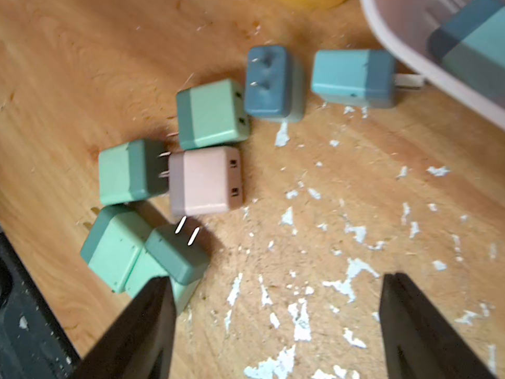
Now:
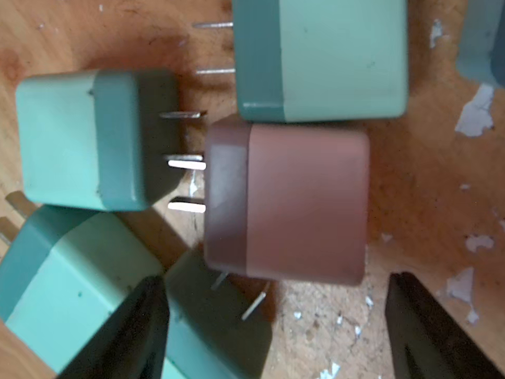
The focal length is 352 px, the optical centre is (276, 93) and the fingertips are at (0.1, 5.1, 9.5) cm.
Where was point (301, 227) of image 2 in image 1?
[204, 186]
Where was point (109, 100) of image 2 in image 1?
[134, 150]
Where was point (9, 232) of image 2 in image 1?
[89, 225]
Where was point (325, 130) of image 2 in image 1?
[211, 147]
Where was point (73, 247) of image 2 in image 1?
[119, 220]
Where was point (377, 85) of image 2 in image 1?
[224, 126]
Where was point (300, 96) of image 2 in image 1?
[200, 136]
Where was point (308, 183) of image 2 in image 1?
[205, 167]
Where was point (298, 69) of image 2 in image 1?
[199, 126]
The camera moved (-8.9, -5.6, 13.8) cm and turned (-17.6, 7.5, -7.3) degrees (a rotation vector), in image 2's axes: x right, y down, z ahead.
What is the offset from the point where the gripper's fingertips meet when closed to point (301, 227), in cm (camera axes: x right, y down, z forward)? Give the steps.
In image 1: (204, 186)
Lens distortion: small
Without the rotation = (204, 186) rotated by (17.6, -7.5, 7.3) degrees = (152, 64)
Parallax in y = 64 − 227 = -163 px
Pixels from centre = 64 − 93 = -29 px
Depth = (focal length × move down − pixels from centre × move ahead) / parallax = (352 × (-5.6) − (-29) × 13.8) / (-163) = (-1971.2 − (-400.2)) / (-163) = -1571 / (-163) = 9.6 cm
Right of the camera ≈ 0.7 cm
Down from the camera ≈ 3.4 cm
From the fingertips = (right, down, depth) − fingertips = (0.7, 3.4, 9.6) − (0.1, 5.1, 9.5) = (0.6, -1.7, 0.1) cm
Between the fingers? maybe
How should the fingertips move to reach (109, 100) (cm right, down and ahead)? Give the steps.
In image 1: (134, 150)
Lens distortion: small, but non-square pixels can throw off triangulation
Estimated depth ≈ 10.4 cm
Right of the camera = (x − centre x) × depth / focal length = (109 − 276) × 10.4 / 352 = -4.9 cm
Down from the camera = (y − centre y) × depth / focal length = (100 − 93) × 10.4 / 352 = 0.2 cm
From the fingertips = (right, down, depth) − fingertips = (-4.9, 0.2, 10.4) − (0.1, 5.1, 9.5) = (-5.0, -4.9, 0.9) cm
Between the fingers? no
